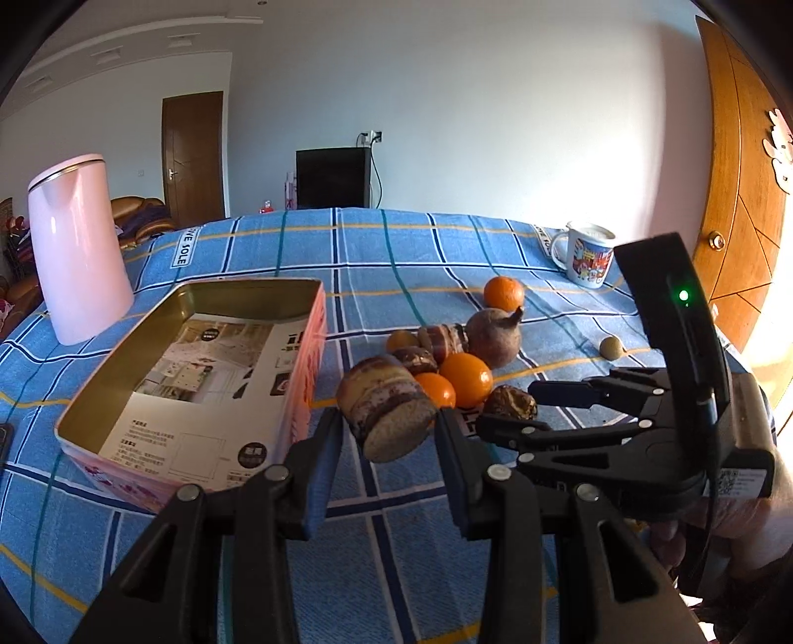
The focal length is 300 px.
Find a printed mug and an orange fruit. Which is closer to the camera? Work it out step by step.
Printed mug: at (588, 255), depth ≈ 40.1 cm
Orange fruit: at (466, 372), depth ≈ 19.1 cm
Compare the depths: 19.1 < 40.1
Closer to the camera: orange fruit
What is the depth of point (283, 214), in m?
0.42
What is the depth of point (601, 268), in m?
0.41
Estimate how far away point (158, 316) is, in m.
0.21
